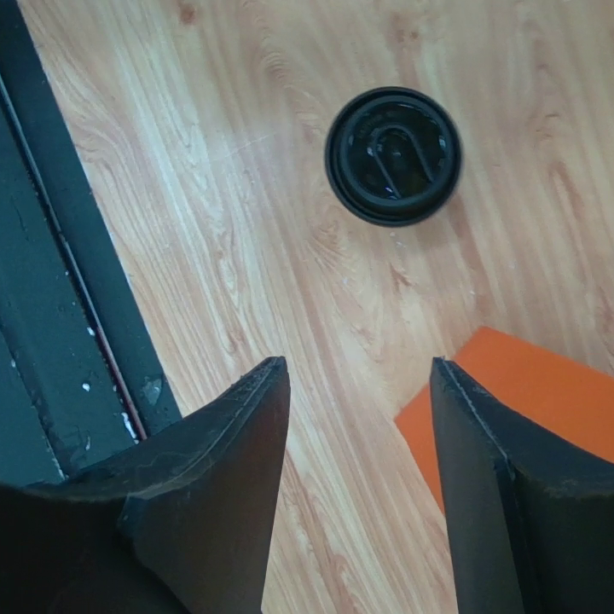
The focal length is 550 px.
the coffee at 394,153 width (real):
9 cm
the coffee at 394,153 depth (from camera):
34 cm
